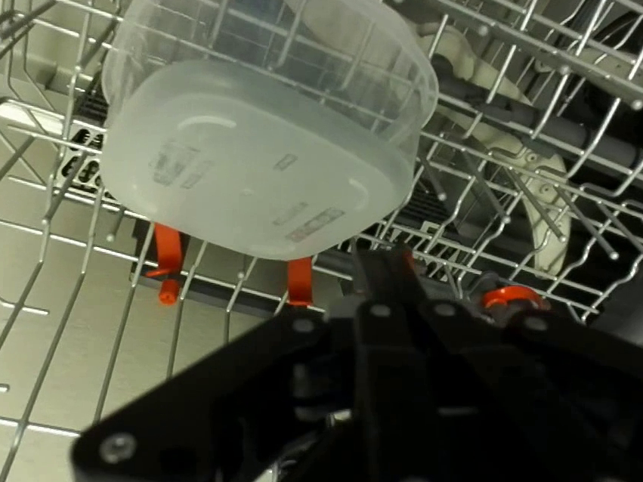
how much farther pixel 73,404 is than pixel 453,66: 10cm.
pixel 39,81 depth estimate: 67cm.
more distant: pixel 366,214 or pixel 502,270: Pixel 502,270.
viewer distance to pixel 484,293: 44cm.
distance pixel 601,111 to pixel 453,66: 10cm.
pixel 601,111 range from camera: 38cm.
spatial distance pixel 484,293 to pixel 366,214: 21cm.
